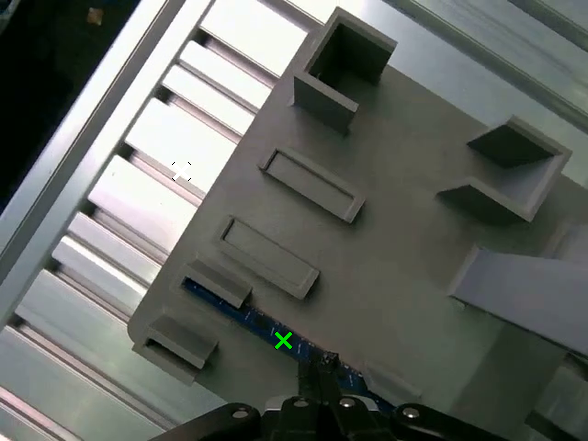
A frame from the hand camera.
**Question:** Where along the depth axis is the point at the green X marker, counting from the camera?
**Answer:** 0.187 metres

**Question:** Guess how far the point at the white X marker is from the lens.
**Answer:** 0.210 metres

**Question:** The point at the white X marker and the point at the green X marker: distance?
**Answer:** 0.110 metres

